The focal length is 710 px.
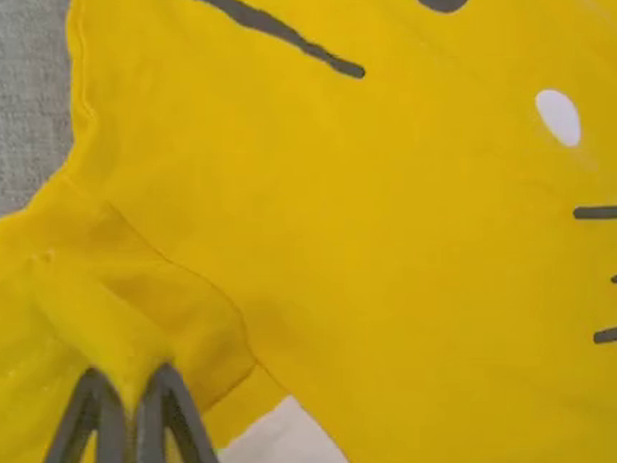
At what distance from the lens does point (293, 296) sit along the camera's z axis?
17.5cm

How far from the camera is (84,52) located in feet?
0.508

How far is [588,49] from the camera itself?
0.258m

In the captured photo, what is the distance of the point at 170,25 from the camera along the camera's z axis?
0.566 feet

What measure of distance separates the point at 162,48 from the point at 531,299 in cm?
12.4

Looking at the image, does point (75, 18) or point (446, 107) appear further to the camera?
point (446, 107)

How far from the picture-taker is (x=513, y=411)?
20.6cm

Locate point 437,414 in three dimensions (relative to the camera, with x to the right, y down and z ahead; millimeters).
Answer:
(32, 47, 192)

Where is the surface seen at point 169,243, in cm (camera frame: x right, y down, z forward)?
(-3.1, 0.3, 15.7)

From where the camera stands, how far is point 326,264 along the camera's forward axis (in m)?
0.183

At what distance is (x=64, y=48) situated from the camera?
0.162 metres

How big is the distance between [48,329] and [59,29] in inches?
3.46

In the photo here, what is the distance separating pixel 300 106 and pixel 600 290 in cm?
11.0

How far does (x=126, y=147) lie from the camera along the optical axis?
0.512 ft

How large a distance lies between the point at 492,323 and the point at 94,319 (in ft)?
0.450

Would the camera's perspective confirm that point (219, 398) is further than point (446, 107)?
No

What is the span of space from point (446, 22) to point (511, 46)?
2.5 cm

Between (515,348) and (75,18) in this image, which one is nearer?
(75,18)

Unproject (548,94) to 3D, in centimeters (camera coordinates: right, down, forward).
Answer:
(7.2, -4.1, 24.1)

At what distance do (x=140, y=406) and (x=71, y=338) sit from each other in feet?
0.059

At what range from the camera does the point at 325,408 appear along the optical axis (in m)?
0.172
